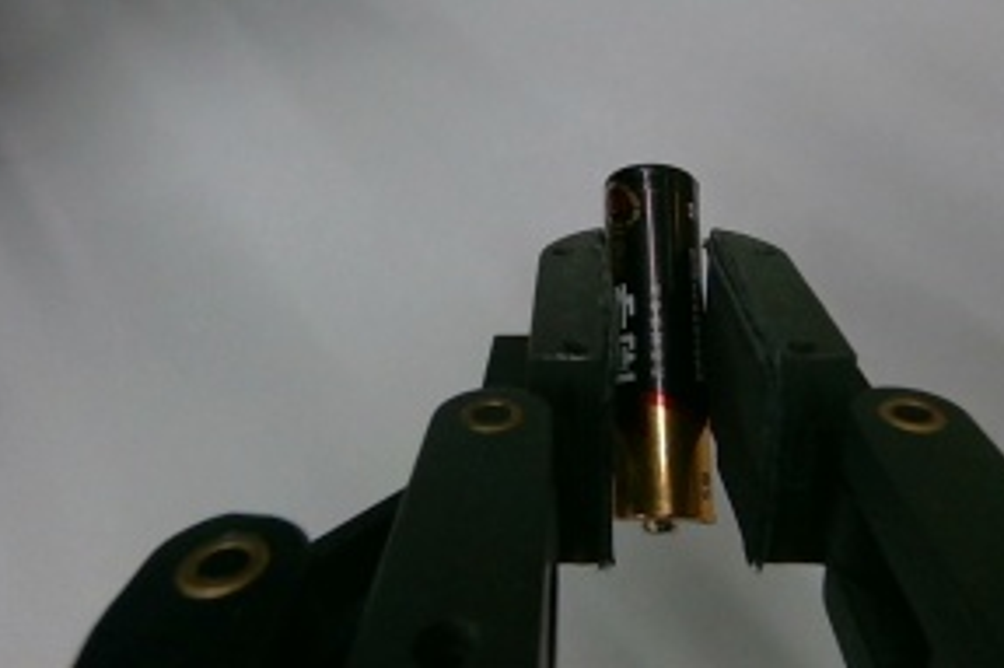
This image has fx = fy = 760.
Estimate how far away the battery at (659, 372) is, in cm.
8.9
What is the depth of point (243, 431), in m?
0.159
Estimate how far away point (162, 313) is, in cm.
17.6
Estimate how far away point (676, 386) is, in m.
0.087
